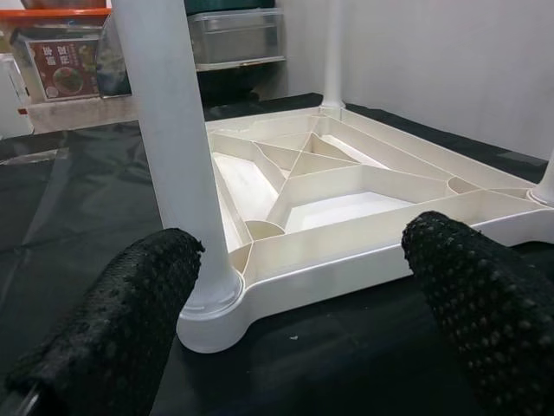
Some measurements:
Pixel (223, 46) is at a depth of one hundred seven centimetres.
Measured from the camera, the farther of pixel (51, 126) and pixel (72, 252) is pixel (51, 126).
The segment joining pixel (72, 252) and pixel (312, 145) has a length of thirty-six centimetres.
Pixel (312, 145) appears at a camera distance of fifty-seven centimetres.
